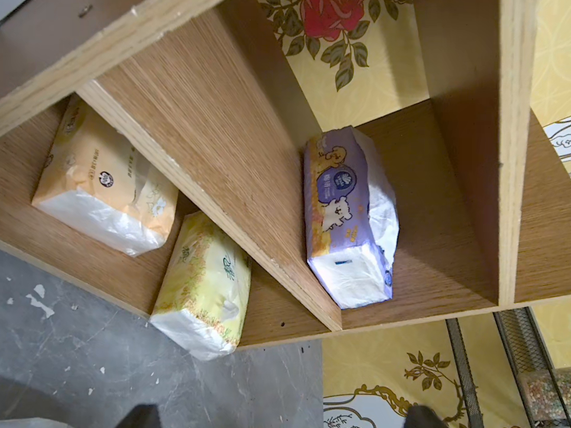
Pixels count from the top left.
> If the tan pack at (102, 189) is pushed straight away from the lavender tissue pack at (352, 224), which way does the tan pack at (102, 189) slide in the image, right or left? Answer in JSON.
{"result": "left"}
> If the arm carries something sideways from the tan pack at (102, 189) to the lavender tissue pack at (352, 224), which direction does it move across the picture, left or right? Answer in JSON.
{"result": "right"}
